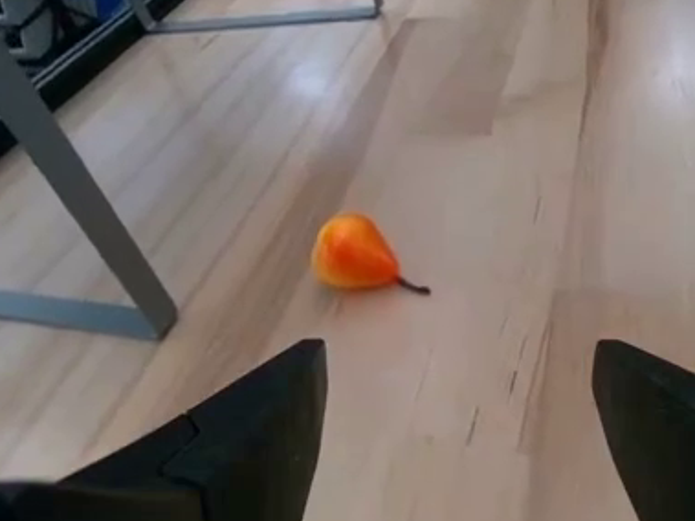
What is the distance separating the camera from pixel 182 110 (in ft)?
1.398

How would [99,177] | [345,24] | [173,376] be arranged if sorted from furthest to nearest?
[345,24] → [99,177] → [173,376]

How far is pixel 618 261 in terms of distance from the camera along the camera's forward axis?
0.232 meters

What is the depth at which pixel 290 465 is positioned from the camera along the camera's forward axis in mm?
85

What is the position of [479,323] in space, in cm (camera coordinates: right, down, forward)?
(5.2, 2.5, 22.9)

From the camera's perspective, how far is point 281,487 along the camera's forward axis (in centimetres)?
8.2

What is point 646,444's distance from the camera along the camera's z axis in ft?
0.270

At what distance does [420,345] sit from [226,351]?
3.26 inches

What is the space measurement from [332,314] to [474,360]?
65mm

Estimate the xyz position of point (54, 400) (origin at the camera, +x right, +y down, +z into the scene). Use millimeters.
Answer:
(-121, 59, 260)

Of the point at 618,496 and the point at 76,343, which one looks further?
the point at 76,343

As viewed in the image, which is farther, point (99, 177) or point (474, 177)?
point (99, 177)

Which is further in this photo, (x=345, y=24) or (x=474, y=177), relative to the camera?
(x=345, y=24)

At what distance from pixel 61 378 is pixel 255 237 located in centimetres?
10.5

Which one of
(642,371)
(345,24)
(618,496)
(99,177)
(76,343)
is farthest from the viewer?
(345,24)

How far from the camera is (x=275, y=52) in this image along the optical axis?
45.9cm

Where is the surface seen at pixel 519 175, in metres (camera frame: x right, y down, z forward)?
(0.085, -0.042, 0.285)

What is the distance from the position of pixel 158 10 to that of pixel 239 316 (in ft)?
1.362

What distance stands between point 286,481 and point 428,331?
0.506 ft

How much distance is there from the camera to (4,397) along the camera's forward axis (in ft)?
0.884

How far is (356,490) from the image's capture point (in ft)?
0.637

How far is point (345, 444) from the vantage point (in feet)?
0.681

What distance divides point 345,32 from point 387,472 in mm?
357
